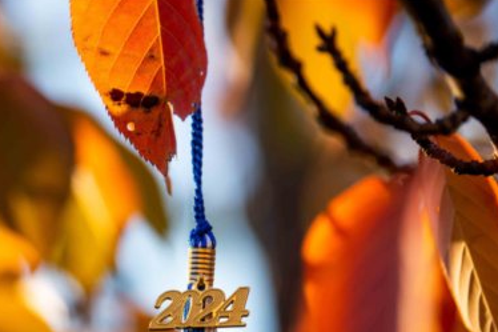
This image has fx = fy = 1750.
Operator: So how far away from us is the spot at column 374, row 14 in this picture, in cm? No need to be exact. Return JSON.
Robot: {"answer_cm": 60}
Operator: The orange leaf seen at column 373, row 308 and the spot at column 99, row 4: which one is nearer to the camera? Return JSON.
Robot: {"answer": "spot at column 99, row 4"}
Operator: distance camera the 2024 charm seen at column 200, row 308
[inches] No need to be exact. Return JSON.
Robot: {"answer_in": 18}
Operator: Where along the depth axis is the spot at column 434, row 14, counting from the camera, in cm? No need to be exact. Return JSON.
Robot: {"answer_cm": 47}
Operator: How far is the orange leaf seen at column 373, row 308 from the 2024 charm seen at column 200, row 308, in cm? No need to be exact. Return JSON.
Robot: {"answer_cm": 7}
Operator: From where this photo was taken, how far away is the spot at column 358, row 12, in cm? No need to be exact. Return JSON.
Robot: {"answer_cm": 61}
